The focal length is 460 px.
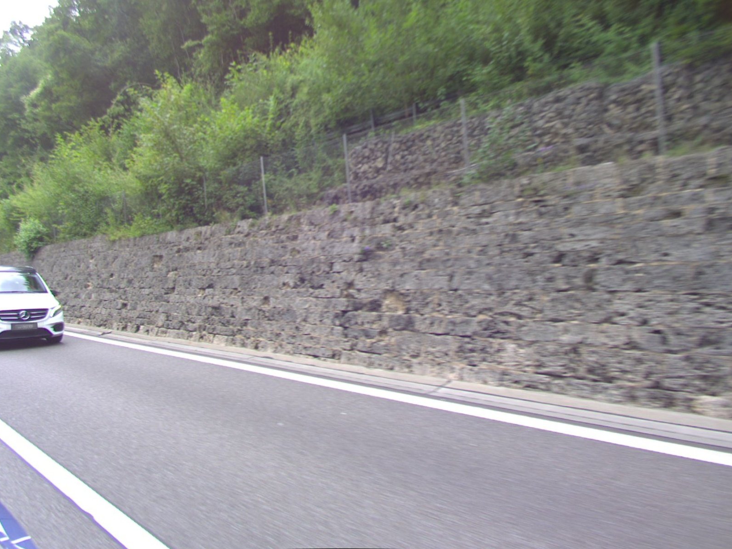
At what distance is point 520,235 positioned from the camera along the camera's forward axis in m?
6.21

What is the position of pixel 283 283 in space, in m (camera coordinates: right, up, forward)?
(-1.66, -0.18, 9.11)

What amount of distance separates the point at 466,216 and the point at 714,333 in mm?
3245

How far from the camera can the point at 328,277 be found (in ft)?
27.4

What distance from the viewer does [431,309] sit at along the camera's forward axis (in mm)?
6780

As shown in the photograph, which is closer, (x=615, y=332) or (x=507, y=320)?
(x=615, y=332)

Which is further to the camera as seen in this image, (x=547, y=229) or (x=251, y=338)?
(x=251, y=338)

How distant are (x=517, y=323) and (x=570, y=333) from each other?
0.63 metres

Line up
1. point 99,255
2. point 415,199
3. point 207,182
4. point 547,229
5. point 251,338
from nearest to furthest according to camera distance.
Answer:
point 547,229
point 415,199
point 251,338
point 207,182
point 99,255

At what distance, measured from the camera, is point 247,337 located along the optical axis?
365 inches

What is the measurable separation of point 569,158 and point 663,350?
9.86 ft

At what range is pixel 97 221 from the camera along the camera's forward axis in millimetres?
16806

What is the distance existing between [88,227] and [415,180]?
48.6 ft

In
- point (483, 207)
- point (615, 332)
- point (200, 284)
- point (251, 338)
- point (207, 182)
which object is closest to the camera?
point (615, 332)

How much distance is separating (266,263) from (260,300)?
80cm

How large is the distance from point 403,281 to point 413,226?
89 cm

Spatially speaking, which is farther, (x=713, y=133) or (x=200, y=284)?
(x=200, y=284)

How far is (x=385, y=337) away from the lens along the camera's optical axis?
7198 mm

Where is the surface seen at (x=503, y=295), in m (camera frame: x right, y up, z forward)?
(1.84, -0.28, 6.23)

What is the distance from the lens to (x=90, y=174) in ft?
62.1

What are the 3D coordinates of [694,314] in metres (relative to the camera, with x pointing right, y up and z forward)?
(3.37, -0.40, 4.85)

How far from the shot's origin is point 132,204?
15637mm

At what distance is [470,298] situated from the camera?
6445 millimetres
